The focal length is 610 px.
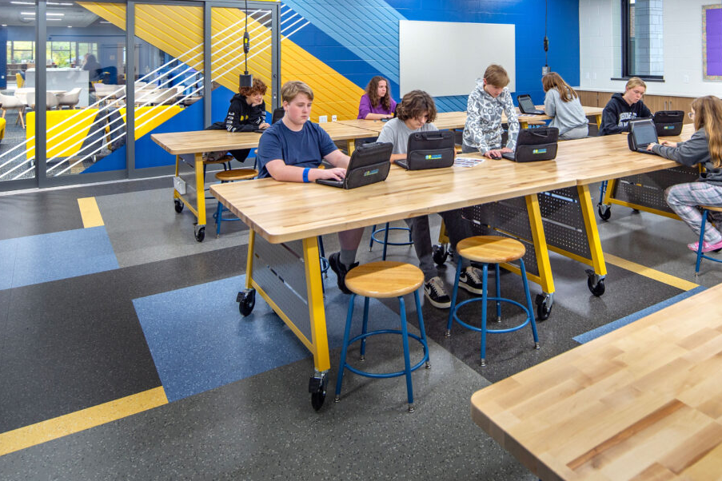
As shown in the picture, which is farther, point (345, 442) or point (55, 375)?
point (55, 375)

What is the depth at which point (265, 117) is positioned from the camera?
6.31 metres

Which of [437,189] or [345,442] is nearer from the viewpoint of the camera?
[345,442]

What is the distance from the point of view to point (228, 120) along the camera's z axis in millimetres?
6045

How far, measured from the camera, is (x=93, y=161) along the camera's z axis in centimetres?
787

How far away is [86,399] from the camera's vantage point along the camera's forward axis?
285 cm

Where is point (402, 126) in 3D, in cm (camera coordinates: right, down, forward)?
(28, -76, 395)

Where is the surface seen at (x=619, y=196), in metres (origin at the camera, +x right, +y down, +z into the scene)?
(2.32, -0.39, 5.21)

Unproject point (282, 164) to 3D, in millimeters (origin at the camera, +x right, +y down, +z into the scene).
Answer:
(-419, -427, 3381)

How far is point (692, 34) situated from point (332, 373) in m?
9.10

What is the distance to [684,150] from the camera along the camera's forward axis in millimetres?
3821

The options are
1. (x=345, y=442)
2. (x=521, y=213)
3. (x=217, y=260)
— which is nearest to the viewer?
(x=345, y=442)

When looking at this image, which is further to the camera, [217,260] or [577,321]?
[217,260]

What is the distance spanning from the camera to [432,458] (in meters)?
2.27

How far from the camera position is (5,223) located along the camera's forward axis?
5.95 m

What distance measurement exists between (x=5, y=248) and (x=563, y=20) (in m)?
9.69

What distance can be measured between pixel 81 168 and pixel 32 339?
487 centimetres

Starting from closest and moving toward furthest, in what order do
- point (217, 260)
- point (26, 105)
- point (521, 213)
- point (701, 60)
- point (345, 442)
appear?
point (345, 442) → point (521, 213) → point (217, 260) → point (26, 105) → point (701, 60)

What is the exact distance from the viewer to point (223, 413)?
267cm

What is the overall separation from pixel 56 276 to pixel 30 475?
232cm

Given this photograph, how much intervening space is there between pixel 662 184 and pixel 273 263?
3255 mm

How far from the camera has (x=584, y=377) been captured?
3.92ft

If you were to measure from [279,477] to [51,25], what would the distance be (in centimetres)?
688
